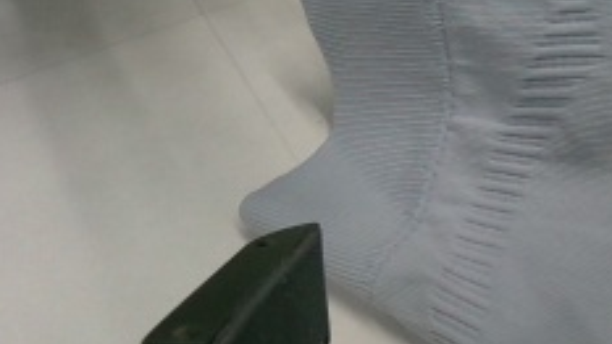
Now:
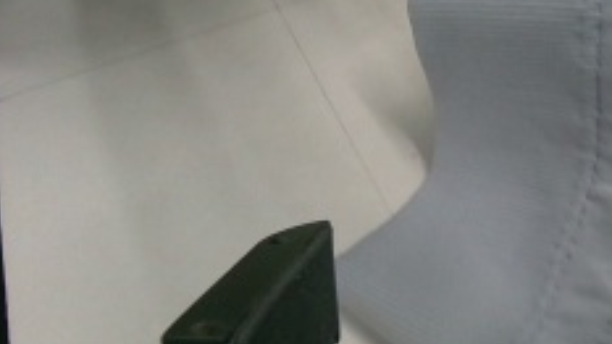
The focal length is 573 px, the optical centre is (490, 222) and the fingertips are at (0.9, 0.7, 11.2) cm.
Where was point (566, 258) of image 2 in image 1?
[432, 177]
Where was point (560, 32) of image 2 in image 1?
out of view
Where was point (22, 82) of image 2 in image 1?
out of view
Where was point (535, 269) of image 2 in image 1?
[409, 188]
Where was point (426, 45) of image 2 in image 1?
[316, 22]
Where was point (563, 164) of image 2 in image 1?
[428, 105]
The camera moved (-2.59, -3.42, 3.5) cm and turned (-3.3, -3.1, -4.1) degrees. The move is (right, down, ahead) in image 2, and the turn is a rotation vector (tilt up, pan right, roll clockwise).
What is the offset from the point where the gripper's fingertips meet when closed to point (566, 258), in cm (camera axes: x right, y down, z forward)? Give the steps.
Match in image 1: (432, 177)
Lens distortion: small
Without the rotation = (432, 177) rotated by (3.3, 3.1, 4.1) degrees = (467, 141)
Parallax in y = 141 - 258 = -117 px
Pixels from centre = 141 - 222 = -81 px
Depth = (focal length · move down - pixels from centre · move ahead) / parallax = (573 · (-3.42) - (-81) · 3.5) / (-117) = (-1959.66 - (-283.5)) / (-117) = -1676.16 / (-117) = 14.3 cm
Right of the camera = (x - centre x) · depth / focal length = (566 - 490) · 14.3 / 573 = 1.9 cm
Down from the camera = (y - centre y) · depth / focal length = (258 - 222) · 14.3 / 573 = 0.9 cm
Offset = (right, down, depth) - fingertips = (1.9, 0.9, 14.3) - (0.9, 0.7, 11.2) = (1.0, 0.2, 3.1) cm
Between the fingers? no
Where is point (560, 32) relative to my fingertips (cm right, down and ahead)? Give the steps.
Match in image 1: out of view, so can't triangulate
Depth by eye ≈ 13.5 cm
Right of the camera = (x - centre x) · depth / focal length = (560 - 490) · 13.5 / 573 = 1.6 cm
Down from the camera = (y - centre y) · depth / focal length = (32 - 222) · 13.5 / 573 = -4.5 cm
Offset = (right, down, depth) - fingertips = (1.6, -4.5, 13.5) - (0.9, 0.7, 11.2) = (0.7, -5.2, 2.3) cm
Between the fingers? no
